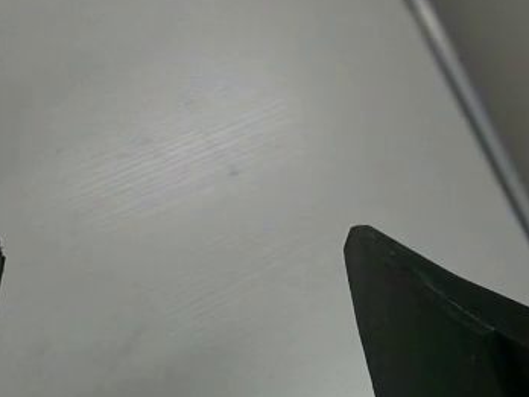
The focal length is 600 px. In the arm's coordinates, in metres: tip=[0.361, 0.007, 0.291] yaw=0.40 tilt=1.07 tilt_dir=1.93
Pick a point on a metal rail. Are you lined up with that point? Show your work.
Metal rail: pixel (449, 53)
Where the gripper would land if lowered straight down: (158, 267)
Gap right in the picture: about 0.228 m
Gap up in the picture: about 0.164 m
Picture right, in the arm's axes = (cos(yaw), sin(yaw)) = (cos(0.40), sin(0.40)) = (0.921, 0.389)
Picture up, in the arm's axes = (-sin(yaw), cos(yaw)) = (-0.389, 0.921)
Move = gap right * picture right + gap up * picture up = 0.228 * (0.921, 0.389) + 0.164 * (-0.389, 0.921) = (0.146, 0.240) m
Goal = tip + move = (0.361, 0.007) + (0.146, 0.240) = (0.507, 0.247) m
Length of the move = sqrt(0.146^2 + 0.240^2) = 0.281 m
Lined up (within 0.02 m)? 0.281 >= 0.02, so no
